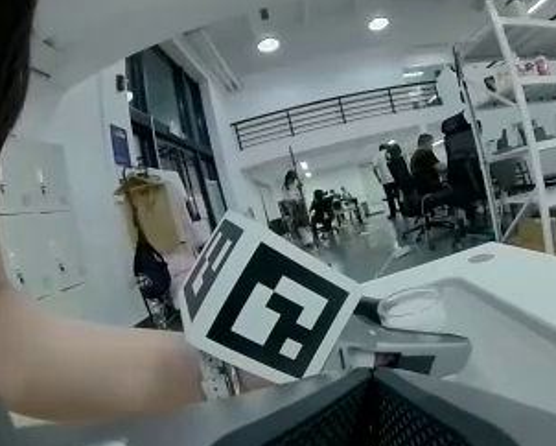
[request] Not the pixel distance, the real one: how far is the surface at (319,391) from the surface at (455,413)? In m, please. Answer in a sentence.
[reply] In the real scene, the surface at (319,391) and the surface at (455,413) are separated by 0.044 m, point to point.
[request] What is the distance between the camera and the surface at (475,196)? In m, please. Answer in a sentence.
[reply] The surface at (475,196) is at a depth of 1.726 m.
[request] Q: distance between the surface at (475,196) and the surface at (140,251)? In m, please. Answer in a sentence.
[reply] The estimated distance from the surface at (140,251) to the surface at (475,196) is 2.663 m.
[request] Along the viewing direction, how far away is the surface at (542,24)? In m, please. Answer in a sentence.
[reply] Along the camera's viewing axis, the surface at (542,24) is 0.958 m out.
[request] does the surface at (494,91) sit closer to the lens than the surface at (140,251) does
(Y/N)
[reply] Y
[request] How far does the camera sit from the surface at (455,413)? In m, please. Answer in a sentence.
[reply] The surface at (455,413) has a depth from the camera of 0.054 m.
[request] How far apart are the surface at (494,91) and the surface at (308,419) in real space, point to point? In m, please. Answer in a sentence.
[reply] The surface at (308,419) lies at a distance from the surface at (494,91) of about 2.114 m.
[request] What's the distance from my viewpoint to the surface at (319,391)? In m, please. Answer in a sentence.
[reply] The estimated depth of the surface at (319,391) from the camera is 0.082 m.
